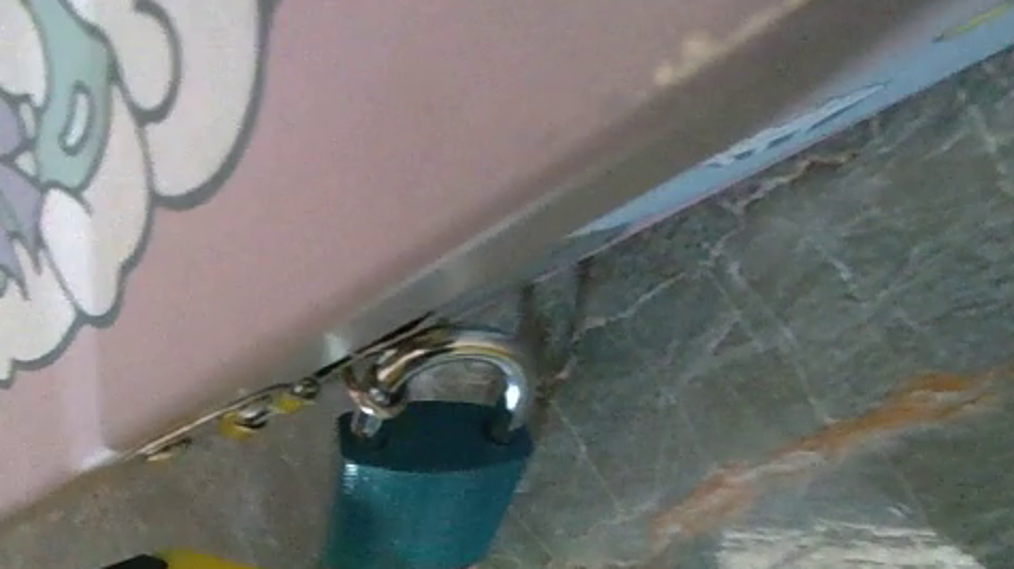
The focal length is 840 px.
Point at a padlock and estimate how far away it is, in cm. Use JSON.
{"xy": [431, 469], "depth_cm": 10.7}
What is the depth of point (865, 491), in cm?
10.7
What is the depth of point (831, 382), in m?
0.107
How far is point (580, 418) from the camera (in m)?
0.133
